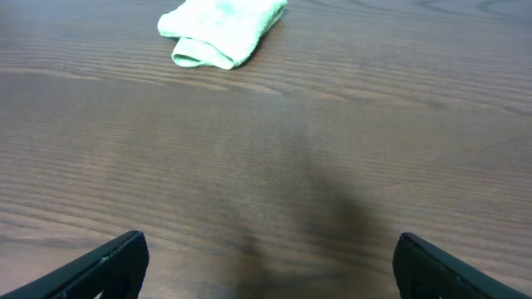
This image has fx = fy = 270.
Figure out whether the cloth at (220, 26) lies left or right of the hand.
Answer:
Left
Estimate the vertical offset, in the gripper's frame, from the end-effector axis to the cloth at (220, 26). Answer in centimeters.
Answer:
Up: 6 cm
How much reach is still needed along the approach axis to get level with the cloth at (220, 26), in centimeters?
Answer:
~30 cm
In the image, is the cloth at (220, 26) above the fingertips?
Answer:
Yes
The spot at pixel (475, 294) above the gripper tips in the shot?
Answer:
No
